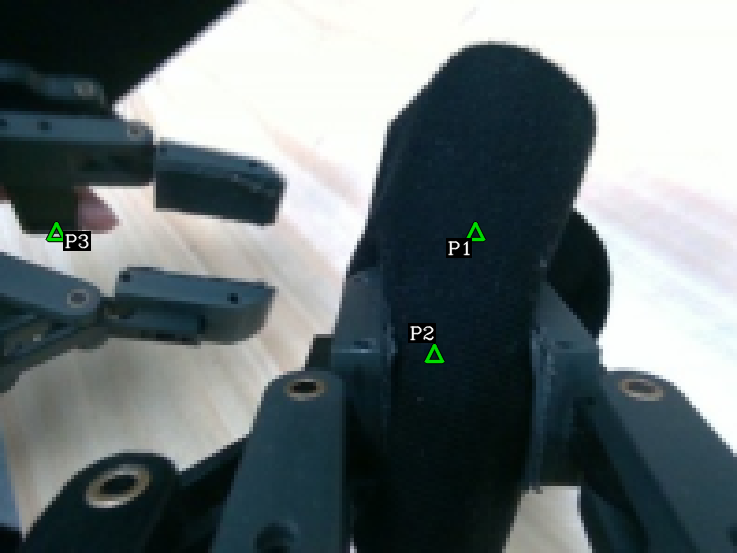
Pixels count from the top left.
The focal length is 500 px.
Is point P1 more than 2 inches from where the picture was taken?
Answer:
Yes.
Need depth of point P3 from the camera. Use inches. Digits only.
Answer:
7
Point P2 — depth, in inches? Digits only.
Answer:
3
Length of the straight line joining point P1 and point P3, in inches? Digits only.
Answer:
6
